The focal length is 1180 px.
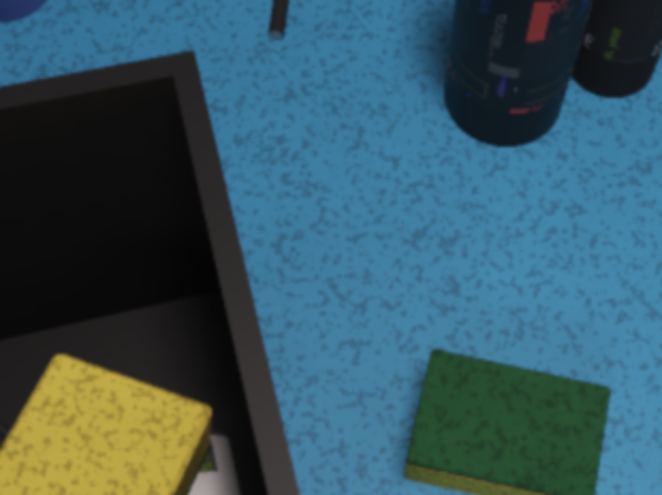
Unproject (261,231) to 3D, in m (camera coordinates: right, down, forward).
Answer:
(-0.041, -0.009, 0.707)

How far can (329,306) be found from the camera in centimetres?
68.5

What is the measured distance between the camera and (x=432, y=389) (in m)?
0.621

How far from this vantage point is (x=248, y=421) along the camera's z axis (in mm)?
653

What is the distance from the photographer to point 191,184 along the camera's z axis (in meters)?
0.573

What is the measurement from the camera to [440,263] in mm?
695

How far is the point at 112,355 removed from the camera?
671mm

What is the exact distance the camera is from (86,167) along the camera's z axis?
21.22 inches

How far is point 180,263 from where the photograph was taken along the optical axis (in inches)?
25.38

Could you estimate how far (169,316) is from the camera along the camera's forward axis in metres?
0.681
